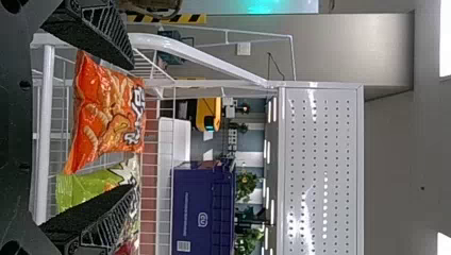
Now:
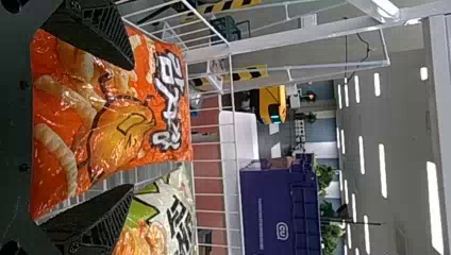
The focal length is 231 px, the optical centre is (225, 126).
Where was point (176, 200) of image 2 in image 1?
[132, 175]
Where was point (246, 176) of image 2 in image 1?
[177, 174]
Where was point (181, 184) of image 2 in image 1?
[134, 167]
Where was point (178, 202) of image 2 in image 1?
[133, 177]
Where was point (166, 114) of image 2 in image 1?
[136, 123]
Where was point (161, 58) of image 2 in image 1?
[135, 91]
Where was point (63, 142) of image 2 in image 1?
[94, 135]
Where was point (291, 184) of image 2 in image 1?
[213, 181]
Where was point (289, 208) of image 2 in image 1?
[210, 201]
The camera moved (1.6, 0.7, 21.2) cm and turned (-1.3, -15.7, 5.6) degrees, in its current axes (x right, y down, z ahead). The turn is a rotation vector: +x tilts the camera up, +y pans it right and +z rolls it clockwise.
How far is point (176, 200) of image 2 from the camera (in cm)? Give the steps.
Match in image 1: (132, 175)
Lens distortion: small
Corrected for the turn = (132, 175) rotated by (1.3, 15.7, -5.6) degrees = (204, 172)
Shift in x = 204 - 176 = 28 px
Pixels from centre = 204 - 225 = -21 px
Depth = (focal length * move right - pixels from centre * move ahead) / shift = (231 * 1.6 - (-21) * 21.2) / 28 = (369.6 - (-445.2)) / 28 = 814.8 / 28 = 29.1 cm
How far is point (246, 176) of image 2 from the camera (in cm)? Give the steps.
Match in image 1: (177, 174)
Lens distortion: small
Corrected for the turn = (177, 174) rotated by (1.3, 15.7, -5.6) degrees = (246, 169)
Shift in y = 169 - 176 = -7 px, too small to triangulate
Estimated depth ≈ 99.9 cm
